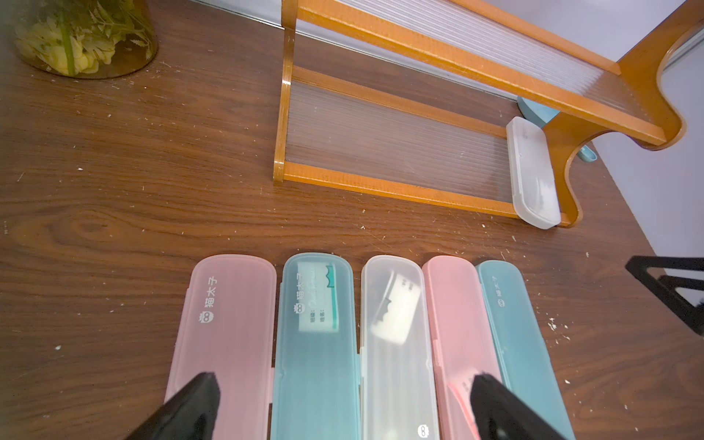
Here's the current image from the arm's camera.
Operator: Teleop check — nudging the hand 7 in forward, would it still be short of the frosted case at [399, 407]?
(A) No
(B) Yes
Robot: (A)
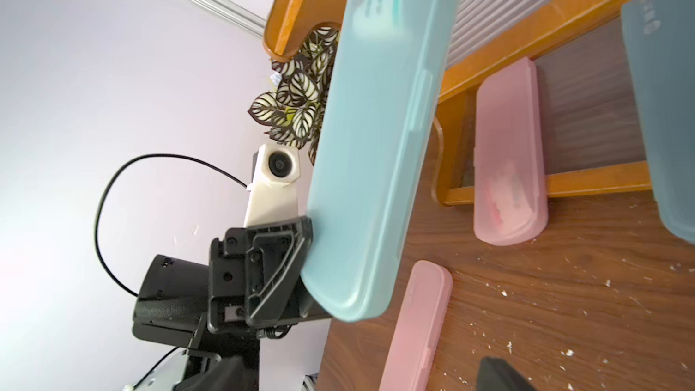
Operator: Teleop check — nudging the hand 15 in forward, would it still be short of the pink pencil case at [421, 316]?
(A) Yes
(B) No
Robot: (B)
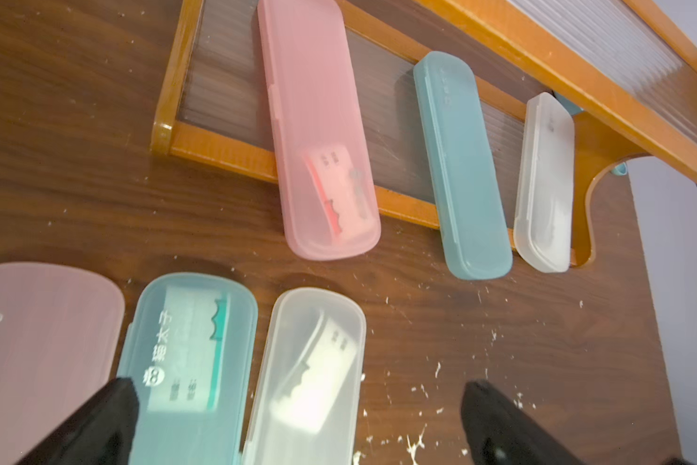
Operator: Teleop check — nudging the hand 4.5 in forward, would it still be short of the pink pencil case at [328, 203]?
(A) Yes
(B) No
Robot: (A)
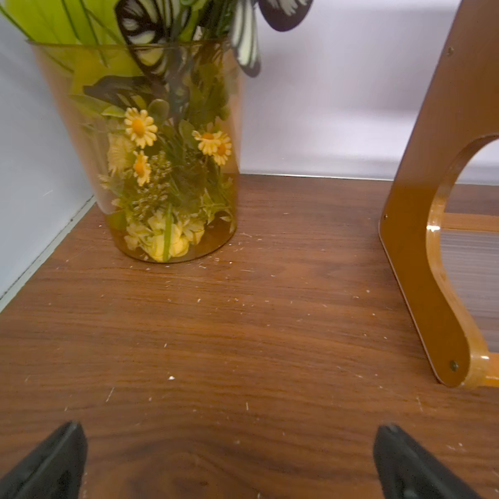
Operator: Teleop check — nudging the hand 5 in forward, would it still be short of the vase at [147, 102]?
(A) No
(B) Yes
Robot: (B)
